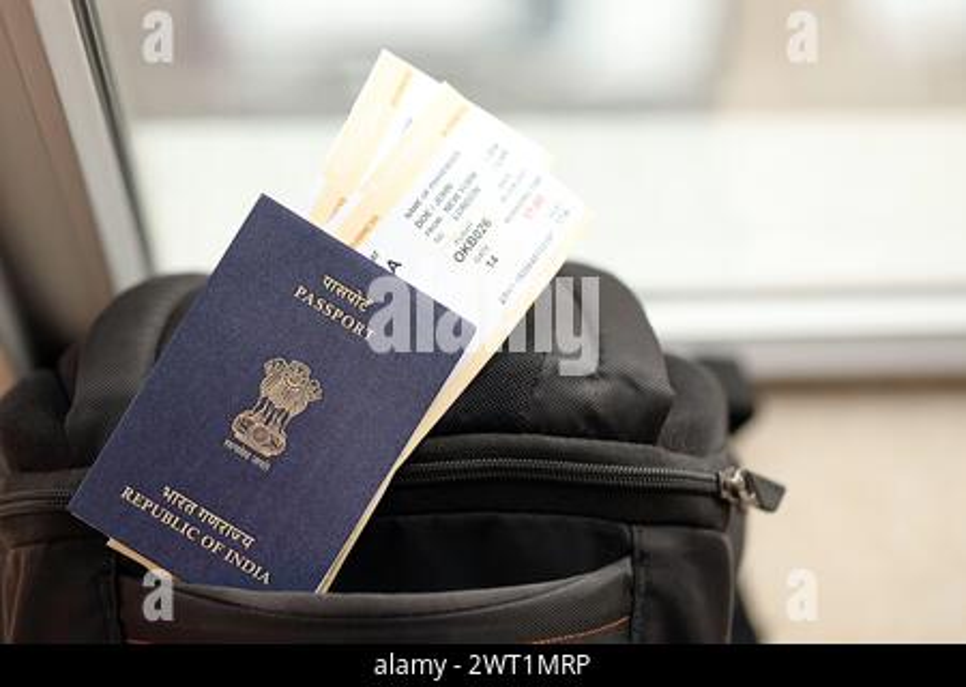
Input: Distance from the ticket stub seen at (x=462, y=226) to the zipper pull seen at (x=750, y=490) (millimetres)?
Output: 139 mm.
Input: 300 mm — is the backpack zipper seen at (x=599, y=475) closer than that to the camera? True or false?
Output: False.
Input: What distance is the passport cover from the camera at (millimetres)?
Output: 565 mm.
